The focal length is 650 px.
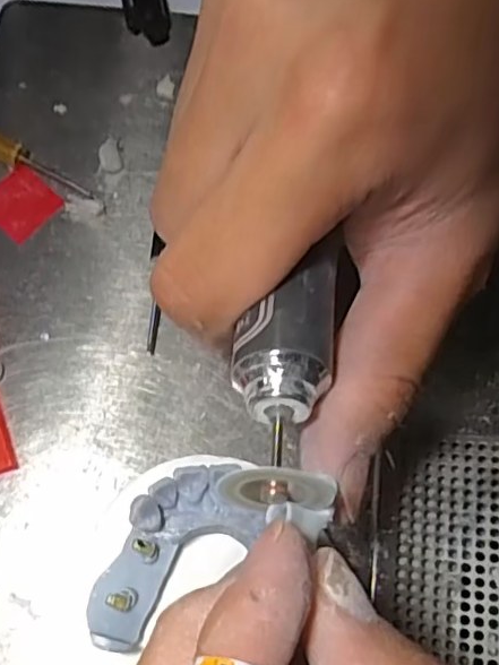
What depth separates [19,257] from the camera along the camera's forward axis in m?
0.220

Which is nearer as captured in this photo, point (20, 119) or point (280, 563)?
point (280, 563)

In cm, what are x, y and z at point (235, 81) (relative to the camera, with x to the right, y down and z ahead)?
(-0.3, -4.8, 13.8)

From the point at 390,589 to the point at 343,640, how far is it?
80 millimetres

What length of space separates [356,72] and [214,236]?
0.036 meters

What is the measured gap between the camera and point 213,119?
144 mm

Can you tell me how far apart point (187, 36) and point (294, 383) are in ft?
0.589

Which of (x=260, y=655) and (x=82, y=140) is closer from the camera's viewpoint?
(x=260, y=655)

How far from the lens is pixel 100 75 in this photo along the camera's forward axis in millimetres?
250

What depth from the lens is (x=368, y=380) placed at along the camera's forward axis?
0.138 m

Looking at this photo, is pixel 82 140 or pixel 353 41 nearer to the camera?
pixel 353 41

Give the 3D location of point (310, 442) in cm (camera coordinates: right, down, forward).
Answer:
(1.2, 2.3, 13.7)

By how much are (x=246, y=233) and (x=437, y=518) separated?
0.348ft

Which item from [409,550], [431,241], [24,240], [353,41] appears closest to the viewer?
[353,41]

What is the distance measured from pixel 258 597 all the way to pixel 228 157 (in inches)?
3.61

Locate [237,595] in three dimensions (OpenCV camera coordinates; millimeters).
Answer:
(-2, 42, 99)

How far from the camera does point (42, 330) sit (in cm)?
20.8

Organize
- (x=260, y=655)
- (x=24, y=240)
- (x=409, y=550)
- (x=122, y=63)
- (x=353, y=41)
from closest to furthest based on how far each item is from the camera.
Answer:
1. (x=260, y=655)
2. (x=353, y=41)
3. (x=409, y=550)
4. (x=24, y=240)
5. (x=122, y=63)

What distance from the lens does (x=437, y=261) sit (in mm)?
148

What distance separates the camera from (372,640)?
0.105 metres

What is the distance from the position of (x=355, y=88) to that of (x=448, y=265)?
4.5 cm

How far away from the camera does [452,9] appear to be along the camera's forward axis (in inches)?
5.38

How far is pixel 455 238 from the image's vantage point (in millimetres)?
148
